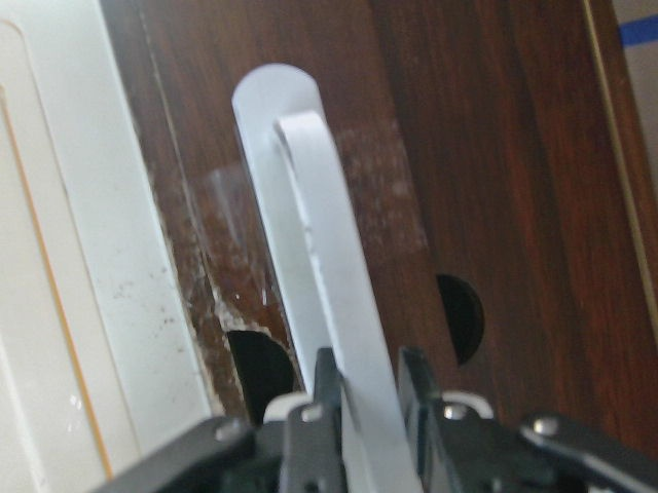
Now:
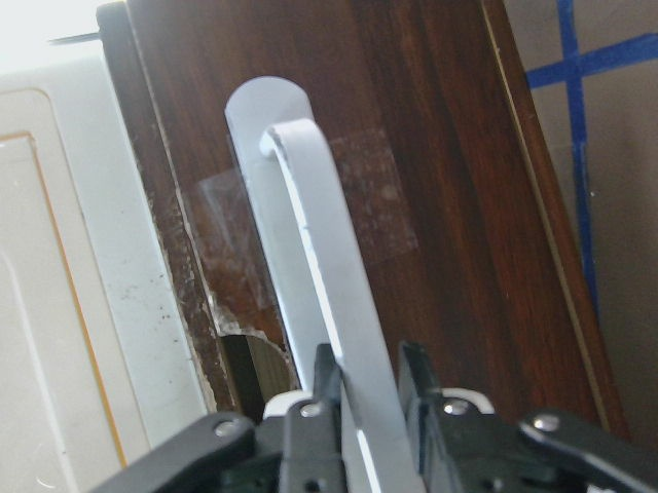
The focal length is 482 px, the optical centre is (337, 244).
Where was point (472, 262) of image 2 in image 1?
[543, 261]
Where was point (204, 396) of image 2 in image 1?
hidden
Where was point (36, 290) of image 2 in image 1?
[7, 284]
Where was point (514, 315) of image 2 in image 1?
[589, 326]
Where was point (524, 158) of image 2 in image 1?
[612, 134]
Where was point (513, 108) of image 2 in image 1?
[602, 70]
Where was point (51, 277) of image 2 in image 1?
[26, 269]
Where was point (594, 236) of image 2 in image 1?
out of view
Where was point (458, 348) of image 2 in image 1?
[520, 364]
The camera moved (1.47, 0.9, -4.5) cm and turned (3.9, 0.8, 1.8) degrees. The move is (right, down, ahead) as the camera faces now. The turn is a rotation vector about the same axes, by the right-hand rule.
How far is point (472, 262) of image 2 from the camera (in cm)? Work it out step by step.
Match in image 1: (543, 261)
Lens distortion: small
Without the rotation = (543, 261) rotated by (-3.9, -0.8, -1.8) degrees = (537, 287)
Disparity in x = 537 - 472 = 65 px
Pixels from centre = 537 - 337 = 200 px
Depth = (focal length * move right - pixels from centre * move ahead) / disparity = (482 * 1.47 - 200 * (-4.5)) / 65 = (708.54 - (-900)) / 65 = 1608.54 / 65 = 24.7 cm
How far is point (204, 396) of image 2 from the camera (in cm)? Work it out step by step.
Match in image 1: hidden, so can't triangulate
Estimated depth: about 21.5 cm
